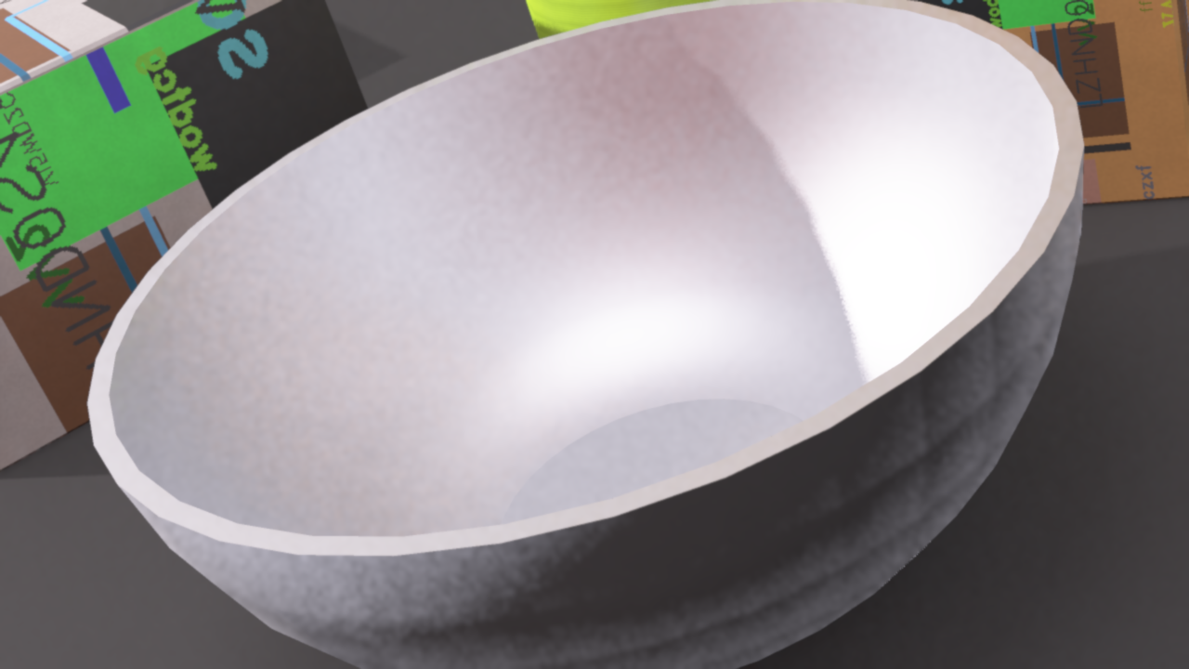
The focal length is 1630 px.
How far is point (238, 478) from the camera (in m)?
0.242
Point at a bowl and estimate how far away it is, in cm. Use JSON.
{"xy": [610, 339], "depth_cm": 28.4}
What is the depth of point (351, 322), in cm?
27.4
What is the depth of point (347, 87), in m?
0.342
